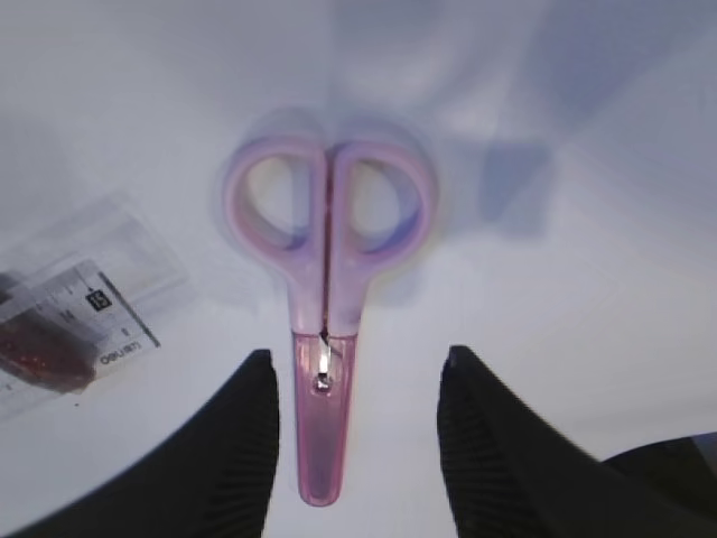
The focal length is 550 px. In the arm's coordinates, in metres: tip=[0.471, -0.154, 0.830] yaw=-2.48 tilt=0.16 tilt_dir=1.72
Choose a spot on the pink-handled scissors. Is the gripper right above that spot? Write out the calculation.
Pink-handled scissors: at (327, 269)
Spot straight below the gripper: (362, 279)
Offset right in the picture ≈ -0.010 m
Offset up in the picture ≈ 0.002 m
Picture right, in the arm's axes = (cos(yaw), sin(yaw)) = (cos(-2.48), sin(-2.48)) = (-0.789, -0.614)
Picture up, in the arm's axes = (-sin(yaw), cos(yaw)) = (0.614, -0.789)
Move = offset right · picture right + offset up · picture up = -0.010 · (-0.789, -0.614) + 0.002 · (0.614, -0.789) = (0.009, 0.005) m
New position = tip + move = (0.471, -0.154) + (0.009, 0.005) = (0.480, -0.149) m
Distance to move = √(0.009² + 0.005²) = 0.010 m
Lined up (within 0.02 m)? 0.010 < 0.02, so yes
